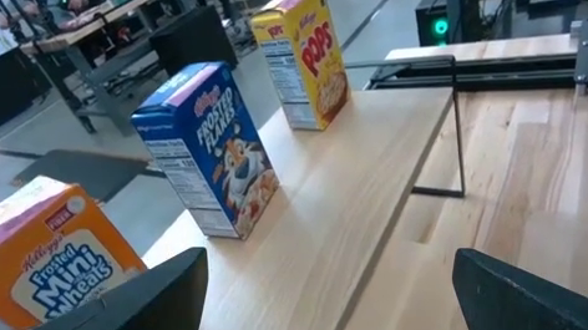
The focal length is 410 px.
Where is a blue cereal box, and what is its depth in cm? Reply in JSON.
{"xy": [192, 121], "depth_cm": 26.7}
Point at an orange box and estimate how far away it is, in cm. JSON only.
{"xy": [42, 254], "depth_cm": 21.0}
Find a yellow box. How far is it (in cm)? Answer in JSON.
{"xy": [292, 24], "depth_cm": 35.4}
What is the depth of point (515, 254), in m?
0.408
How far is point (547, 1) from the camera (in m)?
2.173
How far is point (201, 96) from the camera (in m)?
0.273
